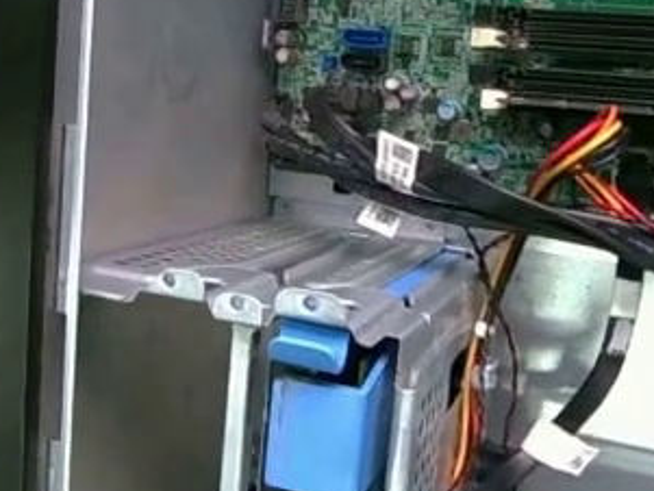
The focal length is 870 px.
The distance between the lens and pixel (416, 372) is 21.0 centimetres.
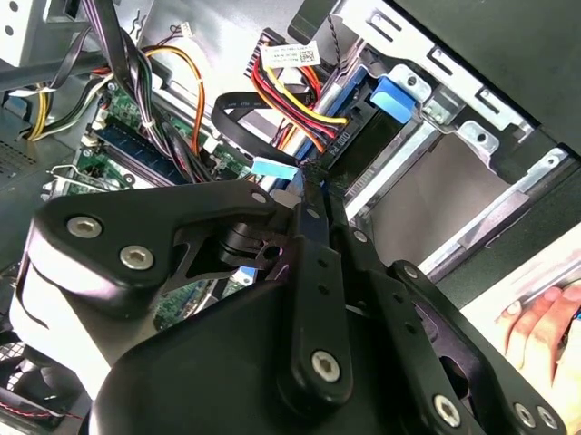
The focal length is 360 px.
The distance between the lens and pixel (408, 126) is 14.7 centimetres.
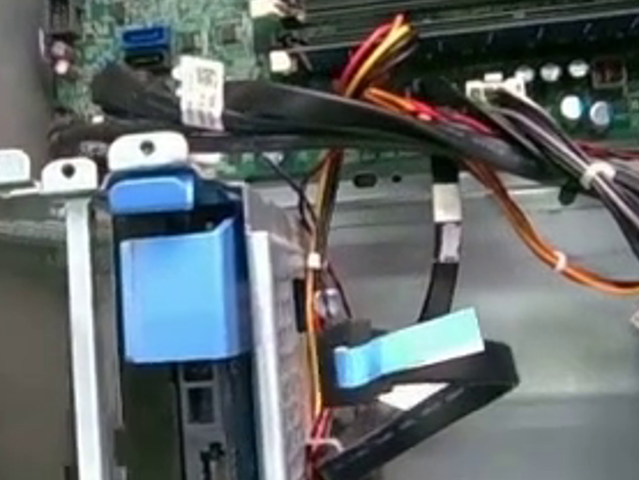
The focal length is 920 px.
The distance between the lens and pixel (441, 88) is 28.0 centimetres.
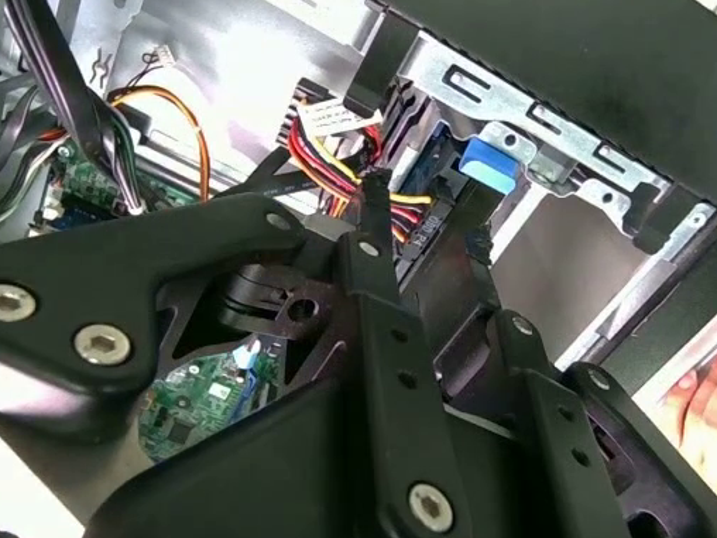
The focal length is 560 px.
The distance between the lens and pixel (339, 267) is 11.0 centimetres.
